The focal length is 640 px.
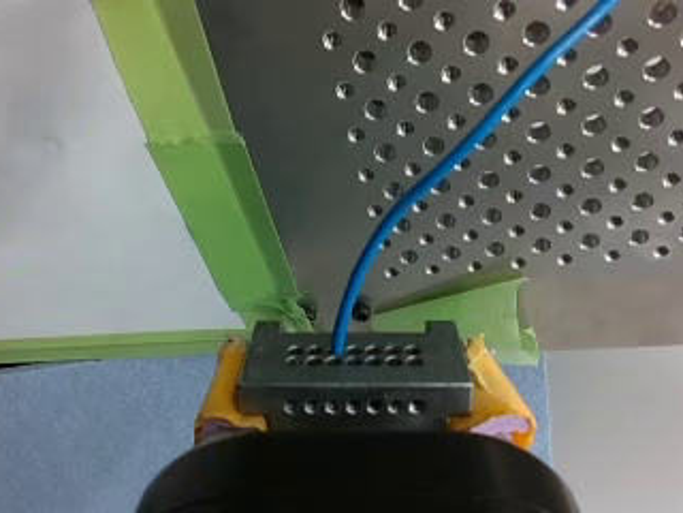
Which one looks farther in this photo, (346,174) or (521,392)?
(521,392)

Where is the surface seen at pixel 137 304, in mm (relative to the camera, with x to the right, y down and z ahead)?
(-116, 27, 367)

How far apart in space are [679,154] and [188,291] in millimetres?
244

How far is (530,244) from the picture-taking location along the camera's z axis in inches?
11.51

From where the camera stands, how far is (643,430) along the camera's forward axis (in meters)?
0.439

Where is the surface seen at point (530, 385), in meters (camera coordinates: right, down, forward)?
(0.122, 0.083, 0.413)

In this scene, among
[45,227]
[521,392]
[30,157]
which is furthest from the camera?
[521,392]

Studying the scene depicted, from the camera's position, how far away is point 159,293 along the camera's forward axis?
0.357 m

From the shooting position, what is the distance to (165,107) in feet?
0.874

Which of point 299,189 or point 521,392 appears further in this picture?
point 521,392

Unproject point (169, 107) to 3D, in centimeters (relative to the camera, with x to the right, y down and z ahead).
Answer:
(-7.0, -6.1, 26.6)

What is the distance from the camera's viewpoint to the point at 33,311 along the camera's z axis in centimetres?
38.4

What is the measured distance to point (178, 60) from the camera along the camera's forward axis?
0.250 meters

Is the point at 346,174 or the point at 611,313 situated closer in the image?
the point at 346,174

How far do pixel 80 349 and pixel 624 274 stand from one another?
321mm

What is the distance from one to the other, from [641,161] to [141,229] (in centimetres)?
22.9

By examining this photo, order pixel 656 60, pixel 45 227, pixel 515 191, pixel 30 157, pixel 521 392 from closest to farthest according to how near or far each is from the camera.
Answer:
pixel 656 60 → pixel 515 191 → pixel 30 157 → pixel 45 227 → pixel 521 392

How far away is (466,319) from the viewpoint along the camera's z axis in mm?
318

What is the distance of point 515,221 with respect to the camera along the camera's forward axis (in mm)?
284

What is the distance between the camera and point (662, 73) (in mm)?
232

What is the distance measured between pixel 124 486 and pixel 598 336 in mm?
351

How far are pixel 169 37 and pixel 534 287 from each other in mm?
197

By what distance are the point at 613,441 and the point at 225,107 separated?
362 mm
